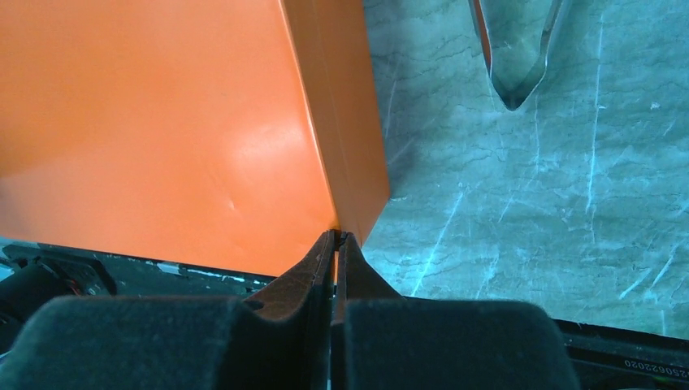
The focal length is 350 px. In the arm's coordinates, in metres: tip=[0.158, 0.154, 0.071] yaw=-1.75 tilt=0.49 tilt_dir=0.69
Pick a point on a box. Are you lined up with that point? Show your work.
Box: at (162, 122)
Going straight down, the gripper lands at: (358, 206)
Error right in the image ≈ -0.094 m
Error up in the image ≈ 0.036 m
Image right, in the arm's axes = (cos(yaw), sin(yaw)) = (cos(-1.75), sin(-1.75)) = (-0.178, -0.984)
Image up, in the arm's axes = (-sin(yaw), cos(yaw)) = (0.984, -0.178)
Move = error right * image right + error up * image up = -0.094 * (-0.178, -0.984) + 0.036 * (0.984, -0.178) = (0.052, 0.086) m
Goal = tip + move = (0.158, 0.154) + (0.052, 0.086) = (0.210, 0.240) m
Distance to move = sqrt(0.052^2 + 0.086^2) = 0.100 m
Lined up (within 0.02 m)? 0.100 >= 0.02, so no
